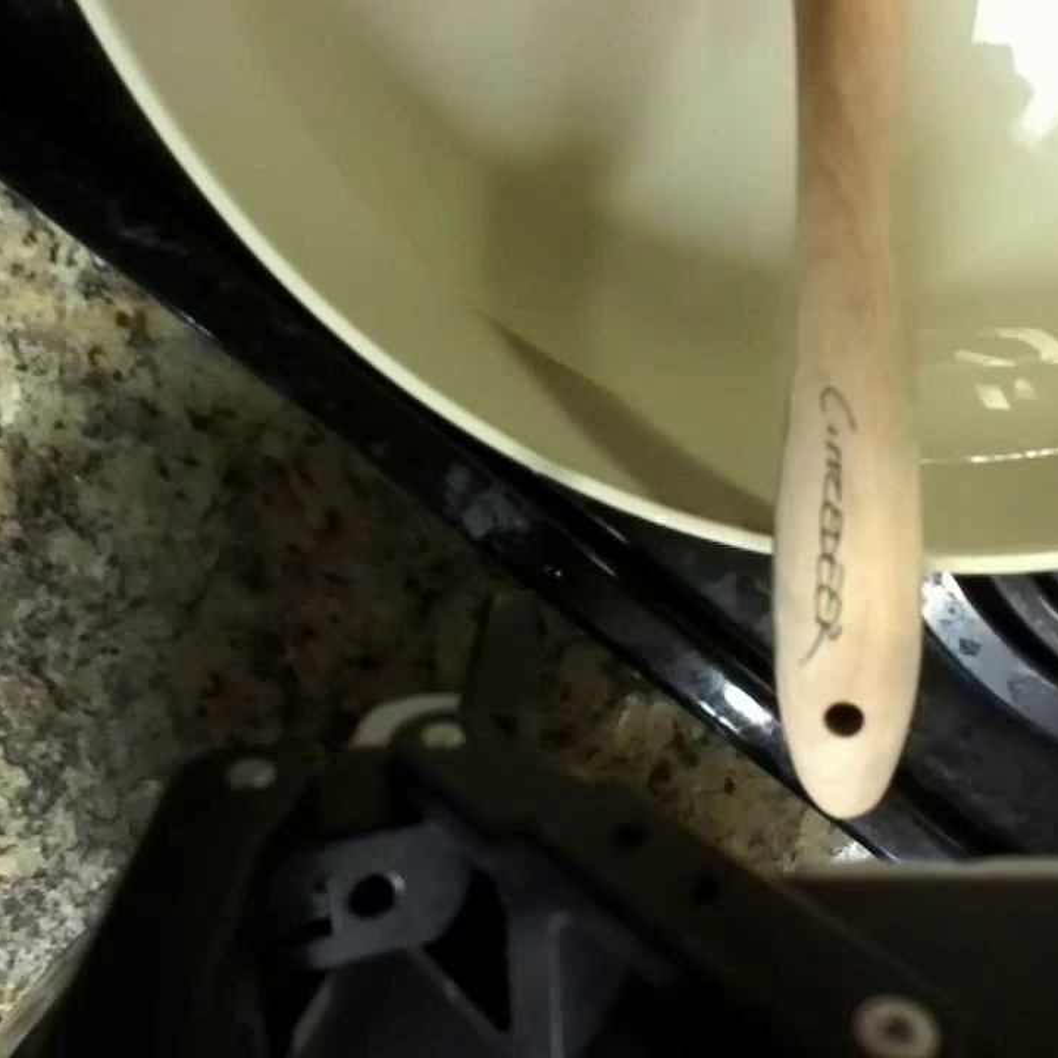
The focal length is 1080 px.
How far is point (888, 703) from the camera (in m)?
0.164
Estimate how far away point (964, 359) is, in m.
0.224
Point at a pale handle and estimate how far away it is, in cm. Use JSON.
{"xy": [848, 541], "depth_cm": 15.5}
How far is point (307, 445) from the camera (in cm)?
31.0
